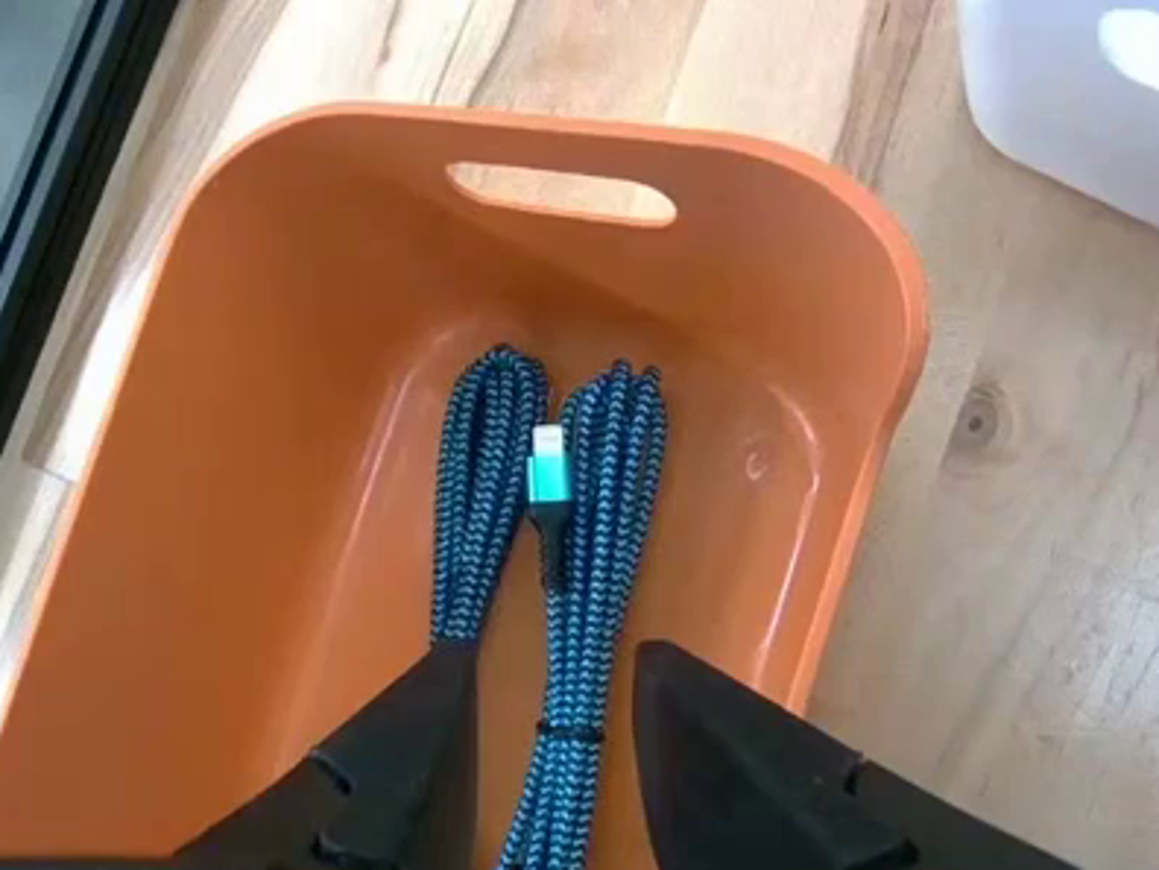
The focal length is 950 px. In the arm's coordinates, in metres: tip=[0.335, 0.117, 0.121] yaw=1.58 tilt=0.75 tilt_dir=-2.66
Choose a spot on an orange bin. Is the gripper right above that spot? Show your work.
Orange bin: at (235, 601)
Spot straight below the gripper: (712, 740)
Error right in the image ~ -0.107 m
Error up in the image ~ 0.035 m
Image right, in the arm's axes = (cos(yaw), sin(yaw)) = (cos(1.58), sin(1.58)) = (-0.009, 1.000)
Image up, in the arm's axes = (-sin(yaw), cos(yaw)) = (-1.000, -0.009)
Move = error right * image right + error up * image up = -0.107 * (-0.009, 1.000) + 0.035 * (-1.000, -0.009) = (-0.034, -0.107) m
Goal = tip + move = (0.335, 0.117) + (-0.034, -0.107) = (0.301, 0.010) m
Length of the move = sqrt((-0.034)**2 + (-0.107)**2) = 0.112 m
Lined up (within 0.02 m)? 0.112 >= 0.02, so no
